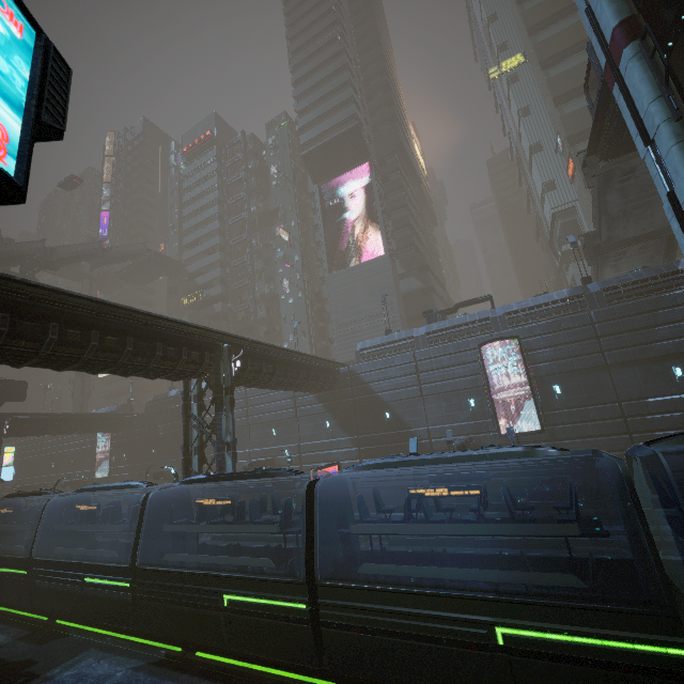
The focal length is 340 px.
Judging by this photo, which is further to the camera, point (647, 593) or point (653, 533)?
point (653, 533)

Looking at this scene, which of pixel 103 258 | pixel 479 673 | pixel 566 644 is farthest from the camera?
pixel 103 258

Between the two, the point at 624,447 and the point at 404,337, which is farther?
the point at 404,337

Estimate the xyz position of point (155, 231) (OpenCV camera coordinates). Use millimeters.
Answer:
(-42023, -24925, 77062)

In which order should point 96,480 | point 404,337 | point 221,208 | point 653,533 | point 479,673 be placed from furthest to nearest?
1. point 221,208
2. point 96,480
3. point 404,337
4. point 653,533
5. point 479,673

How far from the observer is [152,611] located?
12617 millimetres

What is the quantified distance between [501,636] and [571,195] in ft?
161

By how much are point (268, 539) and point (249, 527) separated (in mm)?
2696

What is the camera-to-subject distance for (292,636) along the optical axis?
9883mm

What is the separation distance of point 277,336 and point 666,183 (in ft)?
158

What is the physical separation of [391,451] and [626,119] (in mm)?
23246

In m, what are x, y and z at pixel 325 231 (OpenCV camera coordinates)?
(-2.43, -16.21, 50.12)

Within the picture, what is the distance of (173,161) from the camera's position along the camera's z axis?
7862cm

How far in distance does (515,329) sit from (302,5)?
2532 inches

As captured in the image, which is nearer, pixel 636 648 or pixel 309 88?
pixel 636 648

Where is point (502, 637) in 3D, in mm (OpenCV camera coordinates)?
(3542, 6507, 7531)

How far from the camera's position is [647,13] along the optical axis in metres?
12.8

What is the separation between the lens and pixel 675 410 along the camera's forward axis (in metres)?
19.7

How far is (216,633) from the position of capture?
441 inches

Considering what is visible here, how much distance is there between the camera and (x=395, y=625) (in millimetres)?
8555

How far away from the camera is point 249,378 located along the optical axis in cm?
2141

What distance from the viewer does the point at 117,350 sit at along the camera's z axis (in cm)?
1422

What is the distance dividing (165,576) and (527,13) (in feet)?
230
